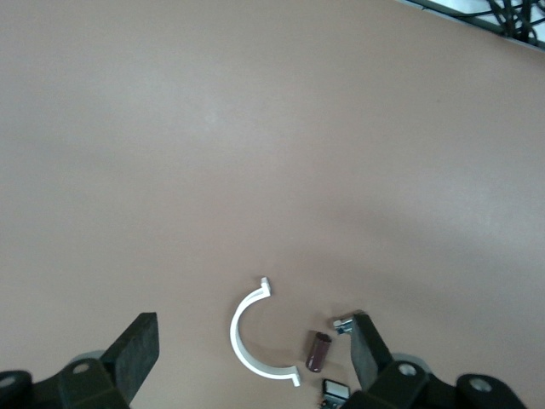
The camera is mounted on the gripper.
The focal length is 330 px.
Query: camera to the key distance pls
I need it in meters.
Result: can't see any key
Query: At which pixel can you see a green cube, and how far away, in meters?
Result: no green cube in view
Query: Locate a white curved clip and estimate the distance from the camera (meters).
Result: x=235, y=333, 0.576 metres
